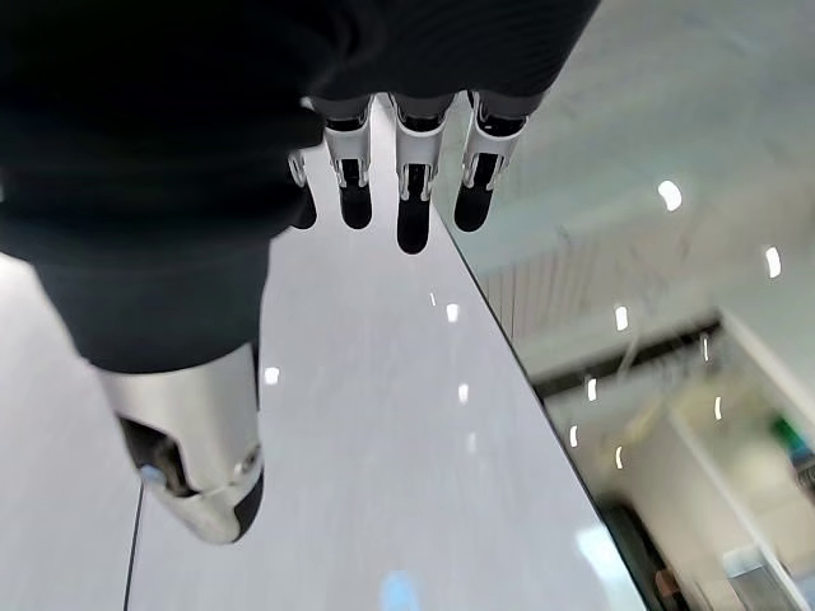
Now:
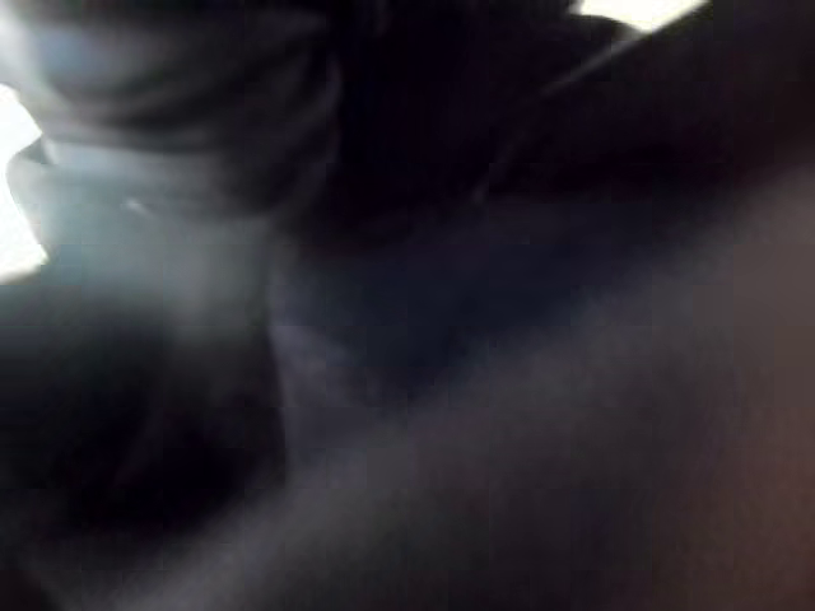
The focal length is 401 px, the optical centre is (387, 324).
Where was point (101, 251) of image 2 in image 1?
out of view
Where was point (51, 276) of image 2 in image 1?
out of view
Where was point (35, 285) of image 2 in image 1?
out of view
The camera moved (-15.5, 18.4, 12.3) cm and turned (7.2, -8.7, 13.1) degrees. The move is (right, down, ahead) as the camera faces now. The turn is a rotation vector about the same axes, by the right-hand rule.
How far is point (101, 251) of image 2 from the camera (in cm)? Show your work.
Same point in image 1: out of view, so can't triangulate
Depth ~ 6.4 cm
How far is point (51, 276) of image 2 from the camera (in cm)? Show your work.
Same point in image 1: out of view, so can't triangulate
Depth ~ 6.1 cm
